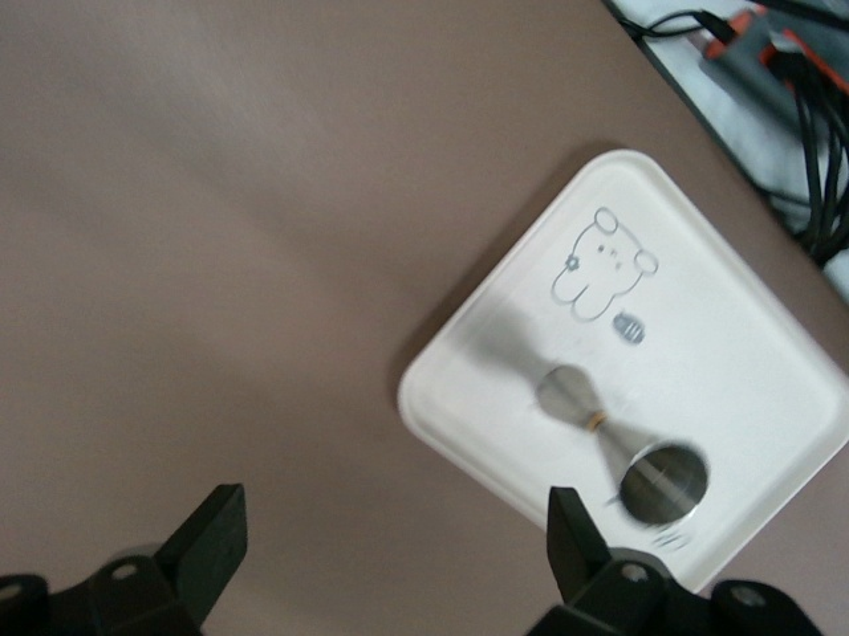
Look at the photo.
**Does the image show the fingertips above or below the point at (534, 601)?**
above

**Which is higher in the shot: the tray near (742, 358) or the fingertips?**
the tray near (742, 358)

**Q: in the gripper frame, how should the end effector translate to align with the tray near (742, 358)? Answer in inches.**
right by 9.3 / up by 0.8

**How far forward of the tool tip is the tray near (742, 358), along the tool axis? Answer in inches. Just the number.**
8.1

